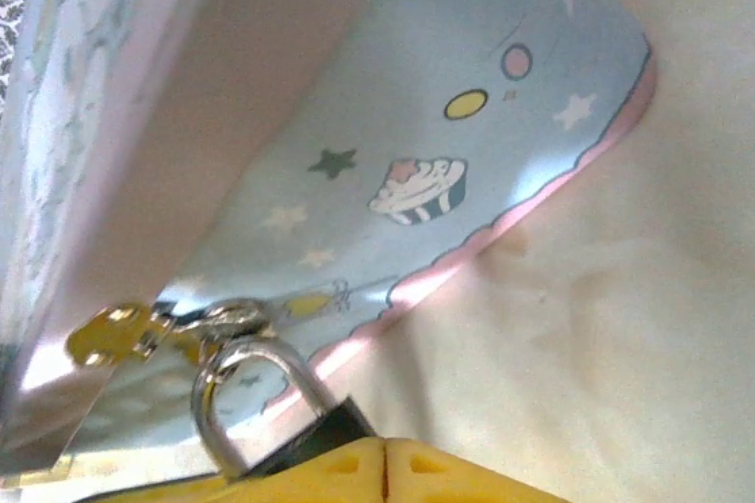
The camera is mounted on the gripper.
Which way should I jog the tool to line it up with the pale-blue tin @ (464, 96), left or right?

right

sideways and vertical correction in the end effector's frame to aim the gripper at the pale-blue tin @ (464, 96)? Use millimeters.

right 11; up 61

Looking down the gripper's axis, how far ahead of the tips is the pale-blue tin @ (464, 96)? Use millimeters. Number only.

8

